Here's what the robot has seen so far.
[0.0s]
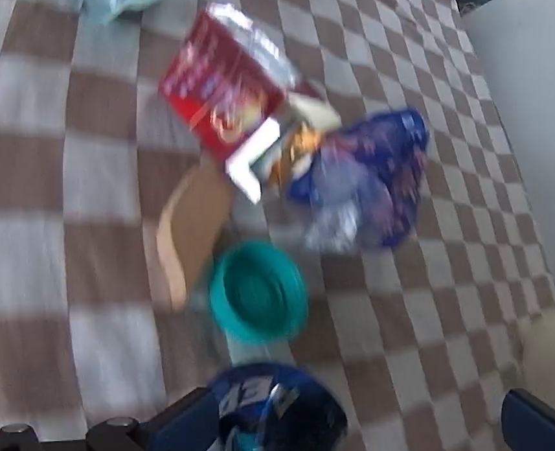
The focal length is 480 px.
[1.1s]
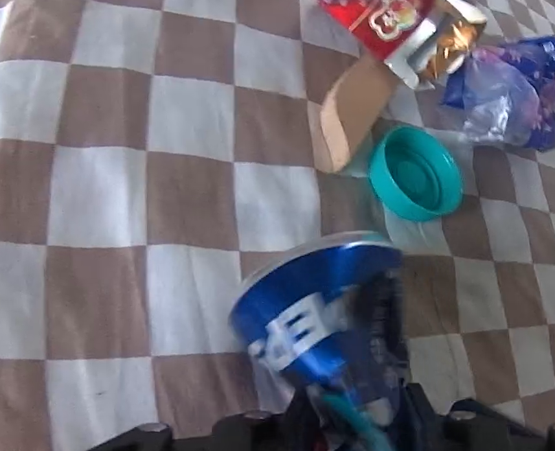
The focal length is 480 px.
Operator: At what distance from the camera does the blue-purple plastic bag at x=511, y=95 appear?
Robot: 223 mm.
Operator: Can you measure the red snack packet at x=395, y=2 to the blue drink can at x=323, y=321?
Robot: 189 mm.
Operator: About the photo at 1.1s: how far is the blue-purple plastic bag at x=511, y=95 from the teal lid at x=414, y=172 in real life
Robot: 66 mm.
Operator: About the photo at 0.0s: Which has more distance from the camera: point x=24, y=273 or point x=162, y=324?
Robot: Point x=162, y=324.
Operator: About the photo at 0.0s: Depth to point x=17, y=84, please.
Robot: 191 mm.
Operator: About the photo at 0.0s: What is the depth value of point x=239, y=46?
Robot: 213 mm.
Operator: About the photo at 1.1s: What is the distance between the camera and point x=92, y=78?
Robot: 187 mm.
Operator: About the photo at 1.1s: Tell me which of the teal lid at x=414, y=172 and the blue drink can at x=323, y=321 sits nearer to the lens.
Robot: The blue drink can.
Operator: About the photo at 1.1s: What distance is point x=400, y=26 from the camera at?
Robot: 233 mm.
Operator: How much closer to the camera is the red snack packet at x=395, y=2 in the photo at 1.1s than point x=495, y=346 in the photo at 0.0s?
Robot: 155 mm.
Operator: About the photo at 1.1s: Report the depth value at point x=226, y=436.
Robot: 90 mm.
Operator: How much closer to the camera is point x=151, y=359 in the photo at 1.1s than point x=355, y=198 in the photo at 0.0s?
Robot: 77 mm.
